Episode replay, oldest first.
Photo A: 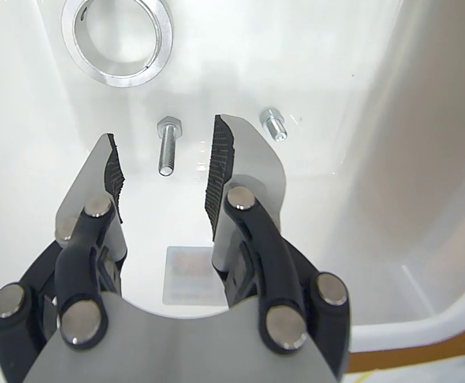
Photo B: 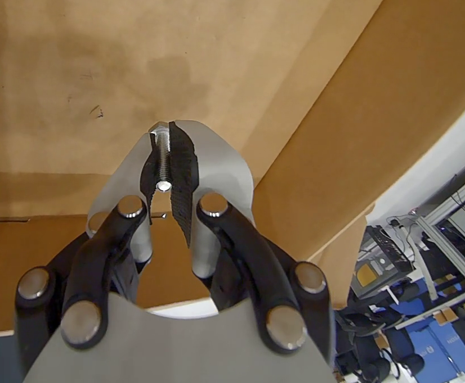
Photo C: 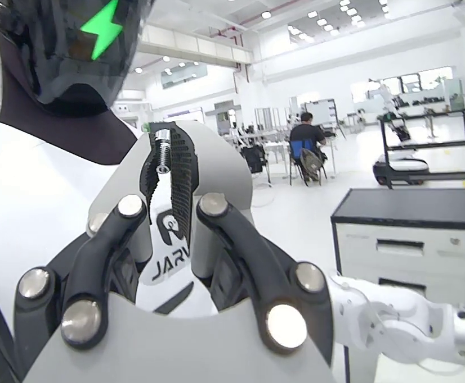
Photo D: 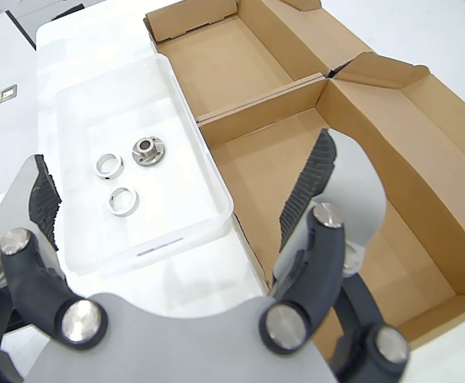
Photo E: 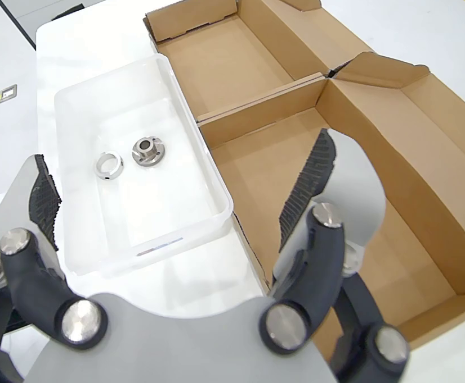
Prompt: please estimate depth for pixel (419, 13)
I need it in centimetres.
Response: 148.0 centimeters

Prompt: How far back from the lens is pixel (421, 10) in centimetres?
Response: 148.7 centimeters

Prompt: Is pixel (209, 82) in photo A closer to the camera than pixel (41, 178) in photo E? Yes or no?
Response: no

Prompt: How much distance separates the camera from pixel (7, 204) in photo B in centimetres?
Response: 14.3 centimeters

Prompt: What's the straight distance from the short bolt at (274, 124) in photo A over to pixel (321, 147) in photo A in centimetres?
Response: 4.2 centimeters

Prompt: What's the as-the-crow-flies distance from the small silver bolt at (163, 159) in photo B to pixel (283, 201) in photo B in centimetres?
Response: 12.0 centimeters

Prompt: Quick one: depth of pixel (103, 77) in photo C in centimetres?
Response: 26.8 centimeters

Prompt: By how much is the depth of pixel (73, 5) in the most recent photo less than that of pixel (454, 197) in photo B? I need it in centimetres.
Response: 173.7 centimeters

